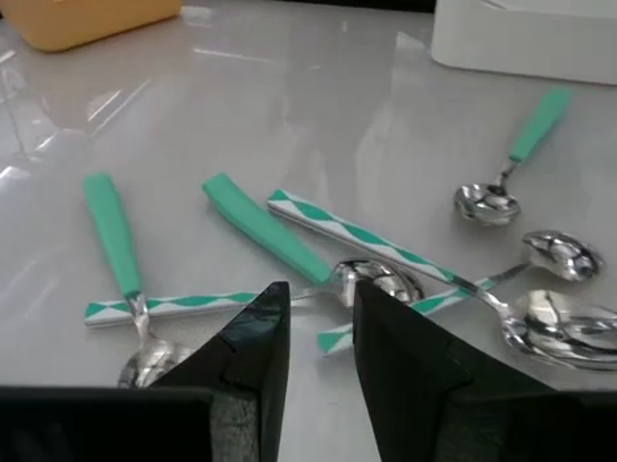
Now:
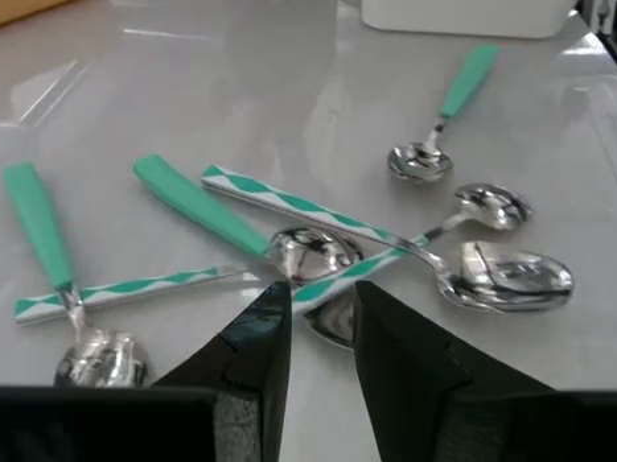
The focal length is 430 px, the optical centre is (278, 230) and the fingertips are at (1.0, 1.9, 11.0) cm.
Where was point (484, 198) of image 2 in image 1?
[552, 246]
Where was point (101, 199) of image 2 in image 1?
[169, 214]
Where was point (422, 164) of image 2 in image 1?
[491, 206]
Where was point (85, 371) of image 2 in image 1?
[149, 379]
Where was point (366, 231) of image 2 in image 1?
[430, 269]
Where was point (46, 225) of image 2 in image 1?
[118, 233]
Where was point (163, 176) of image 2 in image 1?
[230, 196]
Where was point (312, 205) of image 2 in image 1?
[376, 238]
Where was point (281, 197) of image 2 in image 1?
[346, 228]
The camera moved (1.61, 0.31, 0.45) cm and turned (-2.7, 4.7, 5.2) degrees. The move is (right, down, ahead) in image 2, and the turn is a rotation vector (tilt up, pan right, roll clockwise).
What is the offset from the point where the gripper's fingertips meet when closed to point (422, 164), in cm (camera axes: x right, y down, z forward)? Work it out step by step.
Same point in image 1: (491, 206)
Lens distortion: small
Without the rotation = (491, 206) rotated by (2.7, -4.7, -5.2) degrees = (446, 170)
Disparity in x = 446 - 422 = 24 px
Pixels from centre = 446 - 278 = 168 px
Depth = (focal length · move right - pixels from centre · move ahead) / disparity = (430 · 1.61 - 168 · 0.45) / 24 = (692.3 - 75.6) / 24 = 616.7 / 24 = 25.7 cm
Right of the camera = (x - centre x) · depth / focal length = (422 - 278) · 25.7 / 430 = 8.6 cm
Down from the camera = (y - centre y) · depth / focal length = (164 - 230) · 25.7 / 430 = -3.9 cm
From the fingertips = (right, down, depth) - fingertips = (8.6, -3.9, 25.7) - (1.0, 1.9, 11.0) = (7.6, -5.8, 14.7) cm
Between the fingers? no
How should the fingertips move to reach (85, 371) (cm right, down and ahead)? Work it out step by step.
Same point in image 1: (149, 379)
Lens distortion: small
Without the rotation = (149, 379) rotated by (2.7, -4.7, -5.2) degrees = (125, 373)
Disparity in x = 125 - 85 = 40 px
Pixels from centre = 125 - 278 = -153 px
Depth = (focal length · move right - pixels from centre · move ahead) / disparity = (430 · 1.61 - (-153) · 0.45) / 40 = (692.3 - (-68.85)) / 40 = 761.15 / 40 = 19.0 cm
Right of the camera = (x - centre x) · depth / focal length = (85 - 278) · 19.0 / 430 = -8.5 cm
Down from the camera = (y - centre y) · depth / focal length = (371 - 230) · 19.0 / 430 = 6.2 cm
From the fingertips = (right, down, depth) - fingertips = (-8.5, 6.2, 19.0) - (1.0, 1.9, 11.0) = (-9.5, 4.3, 8.0) cm
Between the fingers? no
